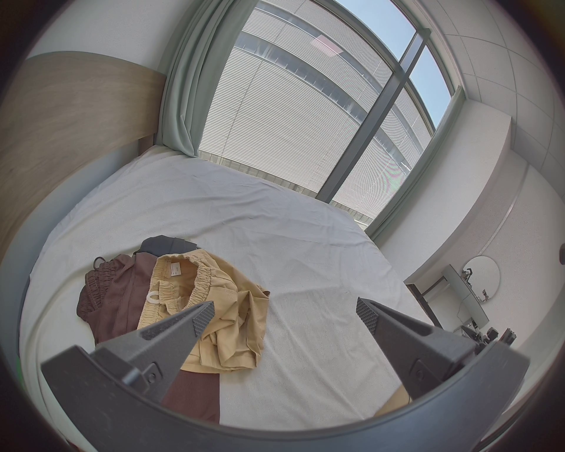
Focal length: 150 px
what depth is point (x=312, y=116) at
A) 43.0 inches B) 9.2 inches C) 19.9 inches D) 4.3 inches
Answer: A
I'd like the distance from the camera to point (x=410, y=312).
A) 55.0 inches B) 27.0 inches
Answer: B
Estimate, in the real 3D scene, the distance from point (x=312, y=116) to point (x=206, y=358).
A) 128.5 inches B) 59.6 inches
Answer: B
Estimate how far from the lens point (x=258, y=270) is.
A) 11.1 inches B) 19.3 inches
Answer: B
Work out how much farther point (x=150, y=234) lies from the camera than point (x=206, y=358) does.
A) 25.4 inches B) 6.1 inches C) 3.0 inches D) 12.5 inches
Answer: B
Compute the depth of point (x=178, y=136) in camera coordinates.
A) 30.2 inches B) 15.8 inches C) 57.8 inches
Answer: A
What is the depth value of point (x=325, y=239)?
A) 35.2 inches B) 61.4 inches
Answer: A
